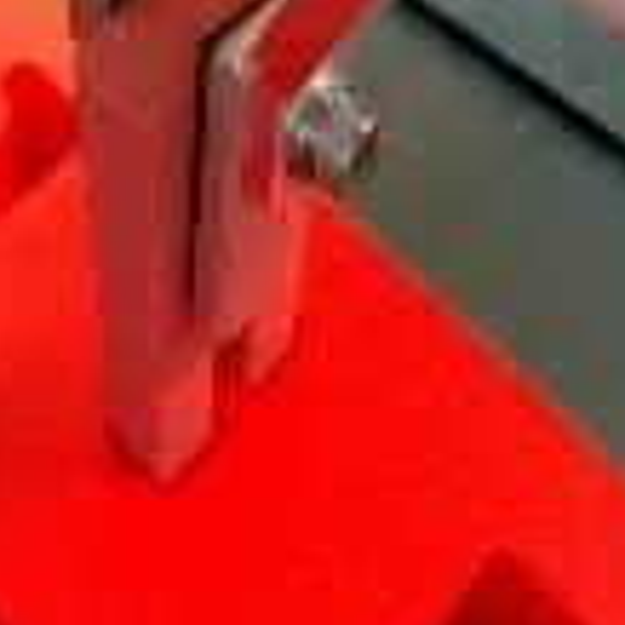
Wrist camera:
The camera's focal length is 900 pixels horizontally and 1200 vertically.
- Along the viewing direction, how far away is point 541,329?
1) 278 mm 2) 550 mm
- 1
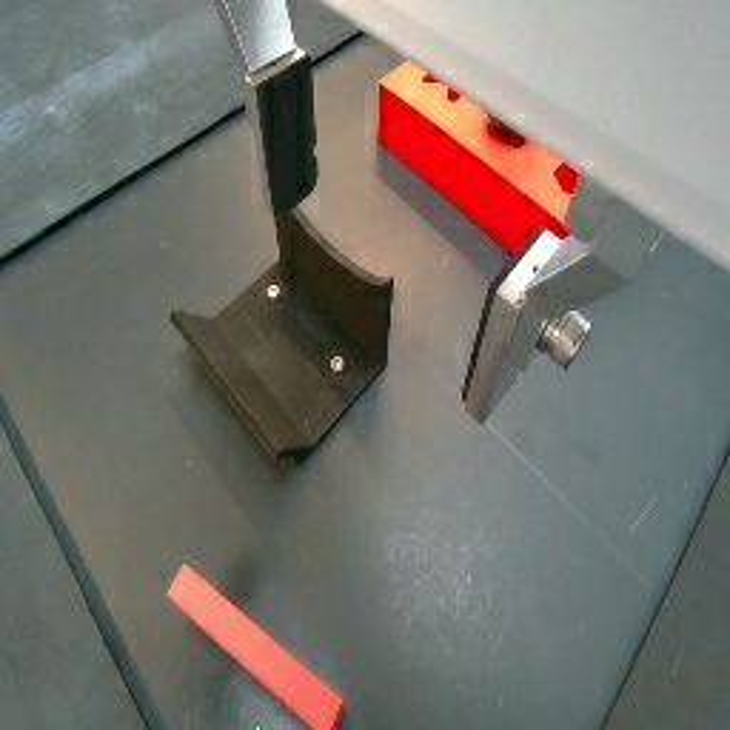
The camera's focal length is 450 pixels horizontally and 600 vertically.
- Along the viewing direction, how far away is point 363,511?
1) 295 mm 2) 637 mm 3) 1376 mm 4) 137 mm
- 1
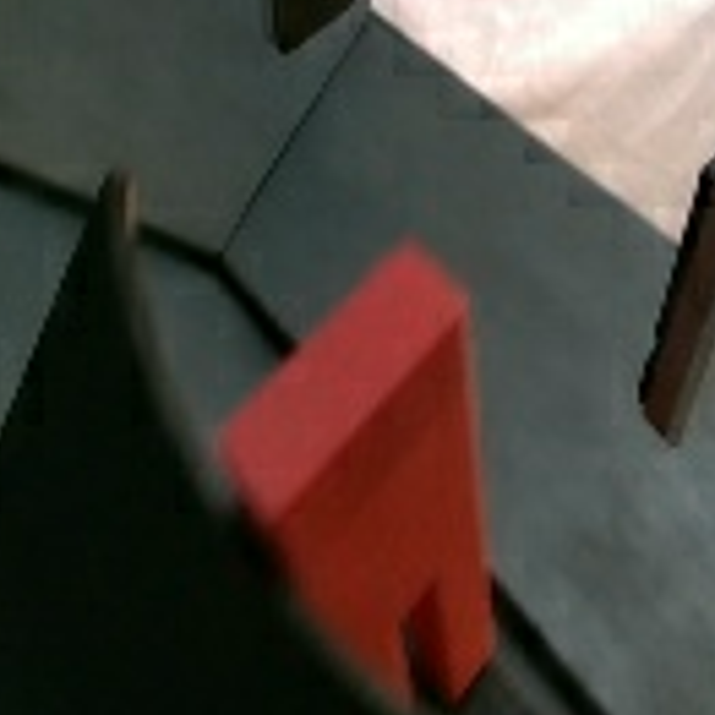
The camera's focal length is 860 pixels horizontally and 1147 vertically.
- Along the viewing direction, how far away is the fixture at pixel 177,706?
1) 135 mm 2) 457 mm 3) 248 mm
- 1
